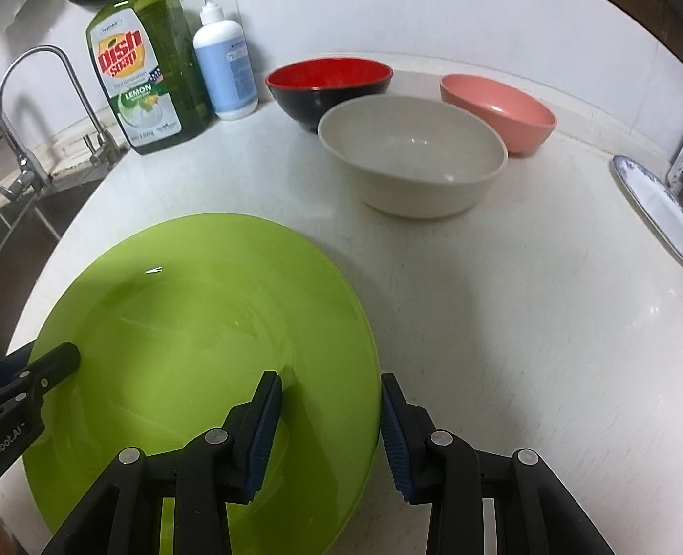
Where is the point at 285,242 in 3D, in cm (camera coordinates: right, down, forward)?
(-2.9, -1.8, 15.2)

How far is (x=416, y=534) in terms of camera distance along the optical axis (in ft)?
0.312

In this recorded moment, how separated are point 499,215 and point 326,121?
0.144 metres

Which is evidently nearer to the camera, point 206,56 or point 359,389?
point 359,389

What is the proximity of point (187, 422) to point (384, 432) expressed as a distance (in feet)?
0.308

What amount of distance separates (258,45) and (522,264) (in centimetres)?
38.2

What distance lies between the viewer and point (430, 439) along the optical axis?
0.231 ft

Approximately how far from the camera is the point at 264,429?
78 mm

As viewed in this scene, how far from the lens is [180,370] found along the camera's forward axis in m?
0.134

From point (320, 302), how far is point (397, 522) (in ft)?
0.353

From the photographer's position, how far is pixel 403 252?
0.186 meters

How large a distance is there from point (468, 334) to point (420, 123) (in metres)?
0.171

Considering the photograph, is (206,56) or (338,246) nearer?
(338,246)

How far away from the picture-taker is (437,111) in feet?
0.690

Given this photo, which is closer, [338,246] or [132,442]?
[132,442]

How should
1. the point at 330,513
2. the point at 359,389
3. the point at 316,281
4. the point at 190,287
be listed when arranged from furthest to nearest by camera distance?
the point at 190,287
the point at 316,281
the point at 359,389
the point at 330,513

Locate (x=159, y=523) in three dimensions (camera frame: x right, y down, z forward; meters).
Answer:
(-0.048, 0.065, 0.048)

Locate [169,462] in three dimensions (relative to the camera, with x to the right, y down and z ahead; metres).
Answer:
(-0.046, 0.049, 0.059)

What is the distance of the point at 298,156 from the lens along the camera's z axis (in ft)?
0.837

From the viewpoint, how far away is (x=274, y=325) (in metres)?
0.133

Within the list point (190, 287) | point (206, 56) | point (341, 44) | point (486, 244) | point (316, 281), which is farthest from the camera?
point (341, 44)

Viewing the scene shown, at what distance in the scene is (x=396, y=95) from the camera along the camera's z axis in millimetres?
212

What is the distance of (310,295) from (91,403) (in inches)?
5.56
